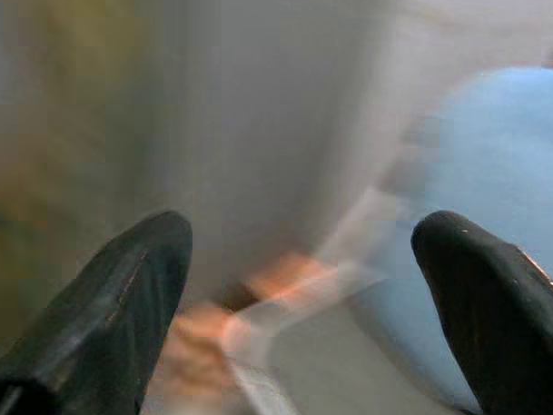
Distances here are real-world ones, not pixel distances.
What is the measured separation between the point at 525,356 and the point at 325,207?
2.782 ft

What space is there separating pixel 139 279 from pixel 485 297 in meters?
0.068

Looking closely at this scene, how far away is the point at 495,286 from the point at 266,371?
46.6cm

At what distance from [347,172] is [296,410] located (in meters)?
0.537

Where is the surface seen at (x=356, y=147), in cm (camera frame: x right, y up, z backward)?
(18.1, 13.6, -82.9)

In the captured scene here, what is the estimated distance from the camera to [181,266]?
3.61 inches

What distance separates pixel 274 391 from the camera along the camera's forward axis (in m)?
0.467

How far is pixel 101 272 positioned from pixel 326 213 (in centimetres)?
85.8

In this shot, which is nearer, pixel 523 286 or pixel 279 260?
pixel 523 286

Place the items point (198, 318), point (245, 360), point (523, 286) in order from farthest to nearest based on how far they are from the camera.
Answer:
point (198, 318), point (245, 360), point (523, 286)

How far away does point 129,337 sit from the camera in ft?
0.219

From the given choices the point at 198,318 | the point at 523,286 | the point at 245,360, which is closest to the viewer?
the point at 523,286

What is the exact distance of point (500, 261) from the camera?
2.76 inches

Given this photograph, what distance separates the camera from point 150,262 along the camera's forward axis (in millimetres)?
75

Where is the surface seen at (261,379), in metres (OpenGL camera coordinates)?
(-0.020, -0.222, -0.479)

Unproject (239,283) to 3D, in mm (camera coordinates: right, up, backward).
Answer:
(-88, -181, -881)

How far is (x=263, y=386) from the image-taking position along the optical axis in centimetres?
47.2

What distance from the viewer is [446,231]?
0.293 feet

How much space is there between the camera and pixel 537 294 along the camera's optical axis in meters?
0.063

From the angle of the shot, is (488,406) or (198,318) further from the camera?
(198,318)

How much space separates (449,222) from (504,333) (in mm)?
30

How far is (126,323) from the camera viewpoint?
66 mm

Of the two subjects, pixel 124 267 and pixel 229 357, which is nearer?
pixel 124 267
